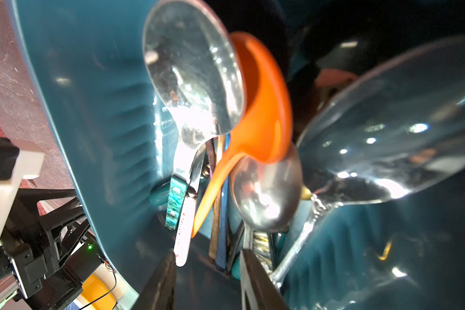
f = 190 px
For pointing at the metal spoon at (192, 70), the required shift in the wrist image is up.
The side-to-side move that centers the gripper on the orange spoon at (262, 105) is 1.9 cm to the right.
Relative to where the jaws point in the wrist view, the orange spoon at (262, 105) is 7.2 cm up.
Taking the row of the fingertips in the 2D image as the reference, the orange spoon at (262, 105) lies above it.
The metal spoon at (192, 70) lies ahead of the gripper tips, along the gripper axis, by 1.0 cm.
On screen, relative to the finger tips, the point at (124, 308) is lower.
